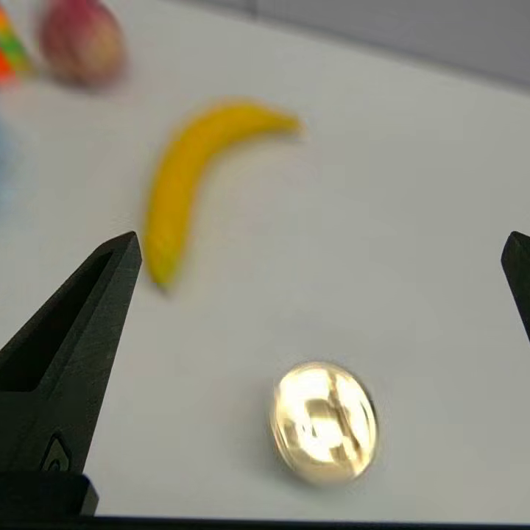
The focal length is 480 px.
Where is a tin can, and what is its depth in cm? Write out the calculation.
Position in the image: (323, 423)
Endpoints: (320, 362), (326, 483)
Apparent span = √((326 - 320)² + (483 - 362)²) = 121 px
Physical span ≈ 7.1 cm
Depth = focal length × physical span / apparent span = 480 × 7.1 / 121 = 28.2 cm
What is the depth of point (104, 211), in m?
0.398
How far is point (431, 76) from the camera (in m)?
0.543
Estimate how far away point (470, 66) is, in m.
0.523
